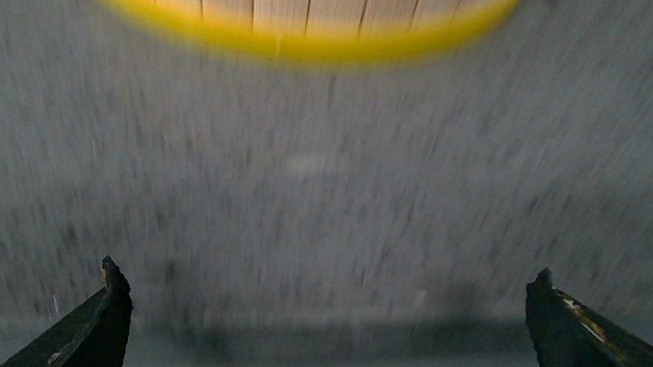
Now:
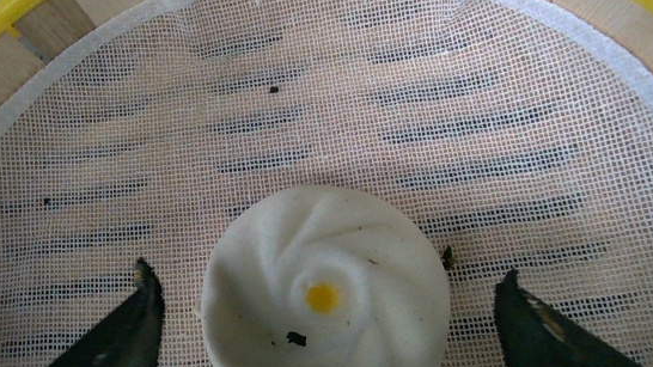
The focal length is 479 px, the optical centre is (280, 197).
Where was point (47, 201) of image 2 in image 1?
out of view
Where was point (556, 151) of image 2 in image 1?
out of view
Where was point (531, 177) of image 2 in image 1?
out of view
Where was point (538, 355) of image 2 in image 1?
on the gripper
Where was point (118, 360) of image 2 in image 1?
on the gripper
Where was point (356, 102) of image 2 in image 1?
out of view
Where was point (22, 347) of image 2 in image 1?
out of view
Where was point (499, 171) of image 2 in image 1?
out of view
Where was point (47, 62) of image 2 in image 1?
out of view
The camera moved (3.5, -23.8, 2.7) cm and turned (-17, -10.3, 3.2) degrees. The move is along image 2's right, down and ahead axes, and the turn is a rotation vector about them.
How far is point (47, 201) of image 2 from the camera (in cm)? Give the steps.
Match in image 1: out of view, so can't triangulate
Depth by eye ≈ 14.4 cm
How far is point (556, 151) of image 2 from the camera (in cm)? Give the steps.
Match in image 1: out of view, so can't triangulate
Depth by eye ≈ 12.9 cm
